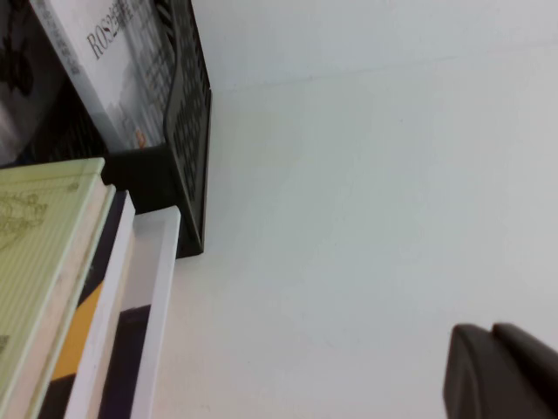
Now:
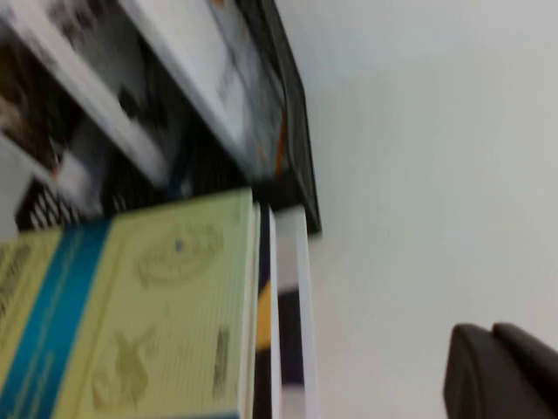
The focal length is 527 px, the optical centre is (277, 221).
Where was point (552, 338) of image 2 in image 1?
hidden
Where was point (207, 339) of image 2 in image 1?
out of view
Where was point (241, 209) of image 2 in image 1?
[83, 175]
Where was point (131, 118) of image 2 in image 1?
out of view
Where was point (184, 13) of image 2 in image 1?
out of view
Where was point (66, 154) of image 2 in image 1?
out of view
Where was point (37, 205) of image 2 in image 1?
out of view
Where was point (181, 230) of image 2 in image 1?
out of view
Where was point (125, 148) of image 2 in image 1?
out of view
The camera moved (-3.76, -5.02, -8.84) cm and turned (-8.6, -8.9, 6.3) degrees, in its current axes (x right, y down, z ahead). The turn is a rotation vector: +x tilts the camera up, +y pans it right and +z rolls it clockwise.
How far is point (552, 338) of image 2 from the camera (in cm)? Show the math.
Same point in image 1: hidden, so can't triangulate
Depth by eye ≈ 35.5 cm
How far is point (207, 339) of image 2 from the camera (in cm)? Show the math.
Same point in image 1: out of view, so can't triangulate
Depth by eye ≈ 30.6 cm
